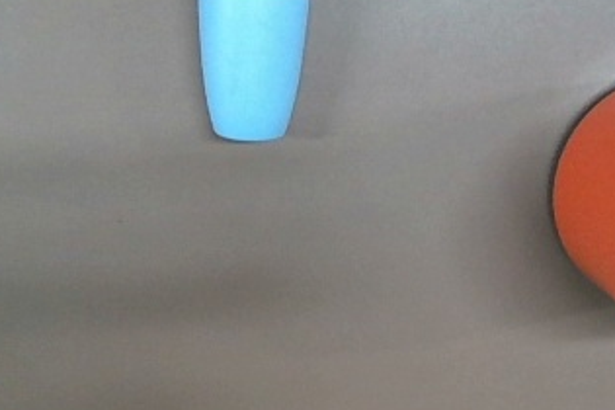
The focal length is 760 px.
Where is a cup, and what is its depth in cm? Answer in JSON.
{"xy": [254, 24], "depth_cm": 51.2}
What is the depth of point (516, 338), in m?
0.63
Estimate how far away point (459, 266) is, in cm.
61.6
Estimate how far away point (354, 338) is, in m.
0.63
